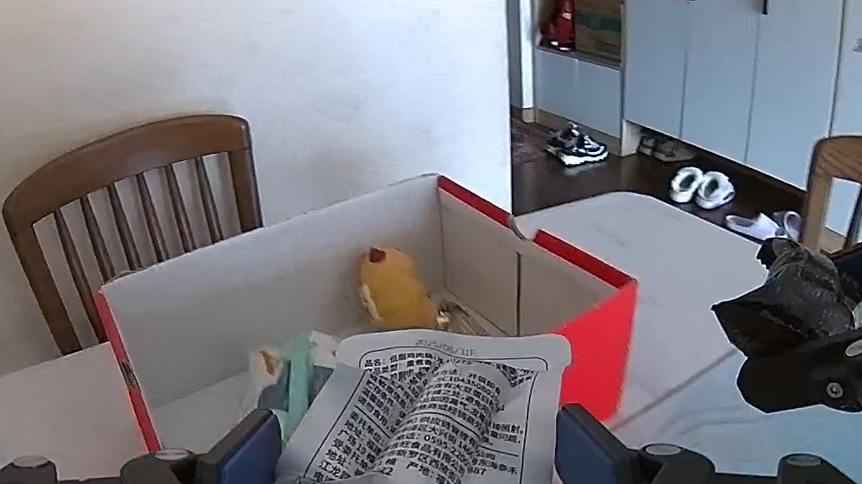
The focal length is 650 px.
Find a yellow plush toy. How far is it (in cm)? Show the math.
Pixel: (397, 300)
Opposite edges: (361, 288), (426, 287)
Apparent size = √((426 - 361)² + (288 - 287)²) = 65 px
Physical size ≈ 4.8 cm
Depth = focal length · physical size / apparent size = 650 · 4.8 / 65 = 48.0 cm
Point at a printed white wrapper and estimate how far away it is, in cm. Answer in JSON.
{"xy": [416, 472], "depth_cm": 13.3}
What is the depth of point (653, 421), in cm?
41.0
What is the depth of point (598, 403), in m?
0.40
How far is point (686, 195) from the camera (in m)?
2.34
